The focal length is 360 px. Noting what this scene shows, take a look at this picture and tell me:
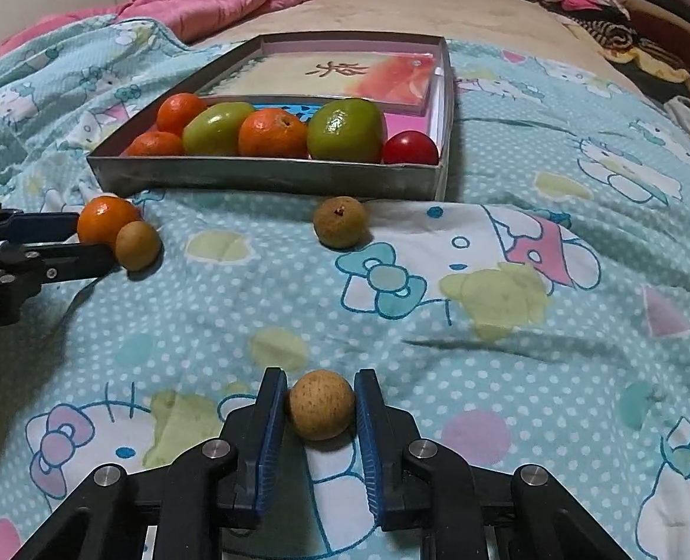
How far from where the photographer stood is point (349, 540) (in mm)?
88

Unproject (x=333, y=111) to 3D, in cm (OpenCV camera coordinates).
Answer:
(-0.5, -8.7, 17.5)

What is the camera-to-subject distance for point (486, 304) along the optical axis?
0.127 meters

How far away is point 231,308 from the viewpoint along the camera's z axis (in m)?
0.141

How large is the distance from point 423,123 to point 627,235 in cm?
15.9

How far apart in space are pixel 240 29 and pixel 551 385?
75.2 centimetres

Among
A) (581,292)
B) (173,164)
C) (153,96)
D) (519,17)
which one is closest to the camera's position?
(581,292)

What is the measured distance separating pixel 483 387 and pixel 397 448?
0.051 metres

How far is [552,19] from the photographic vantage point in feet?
2.638

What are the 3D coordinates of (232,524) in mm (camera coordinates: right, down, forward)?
(-23, 51, 60)

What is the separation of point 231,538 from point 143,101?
0.392 meters

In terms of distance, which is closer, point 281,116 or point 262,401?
point 262,401

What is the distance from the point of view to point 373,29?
48.9 centimetres

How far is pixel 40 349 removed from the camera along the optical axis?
131mm

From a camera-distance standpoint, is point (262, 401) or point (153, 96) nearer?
point (262, 401)

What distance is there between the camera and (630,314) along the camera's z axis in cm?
12.3

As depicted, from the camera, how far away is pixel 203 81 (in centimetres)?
29.9

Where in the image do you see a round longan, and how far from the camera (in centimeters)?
(322, 406), 10.3 centimeters
